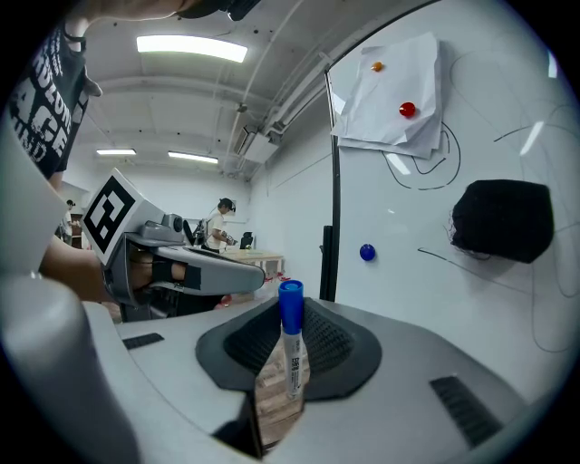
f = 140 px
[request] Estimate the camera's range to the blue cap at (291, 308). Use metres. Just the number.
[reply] 0.10
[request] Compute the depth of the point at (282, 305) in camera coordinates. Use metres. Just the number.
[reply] 0.10
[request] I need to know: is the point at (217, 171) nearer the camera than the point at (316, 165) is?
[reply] no
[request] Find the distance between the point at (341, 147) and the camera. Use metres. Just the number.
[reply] 0.28
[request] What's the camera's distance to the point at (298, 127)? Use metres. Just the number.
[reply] 2.21
